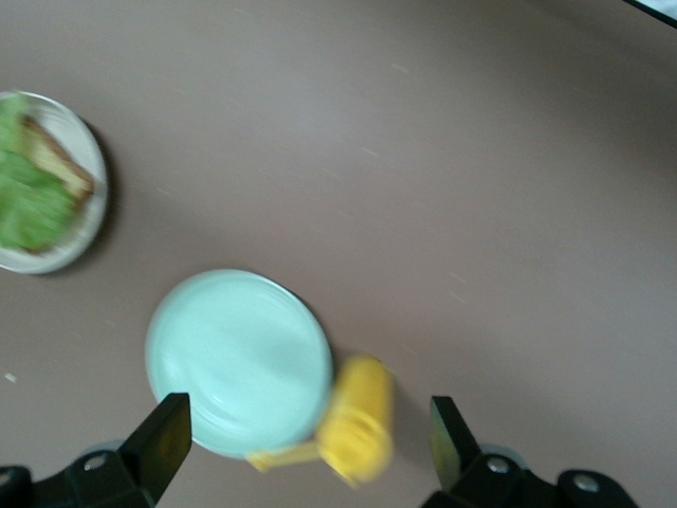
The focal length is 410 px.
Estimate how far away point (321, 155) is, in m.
0.431
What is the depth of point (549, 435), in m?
0.413
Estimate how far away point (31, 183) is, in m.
0.458
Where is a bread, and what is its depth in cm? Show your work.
Pixel: (43, 150)
Edges: (24, 132), (88, 197)
Size in pixels = sqrt((88 - 24)^2 + (197 - 132)^2) = 91 px
Real size: about 10.7 cm
Depth = focal length * real size / size in pixels = 410 * 10.7 / 91 = 48.2 cm
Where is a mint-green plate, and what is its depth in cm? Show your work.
Pixel: (236, 343)
Edges: (174, 290), (306, 436)
Size in pixels = sqrt((306 - 174)^2 + (436 - 290)^2) = 197 px
Real size: about 21.6 cm
Depth = focal length * real size / size in pixels = 410 * 21.6 / 197 = 45.0 cm
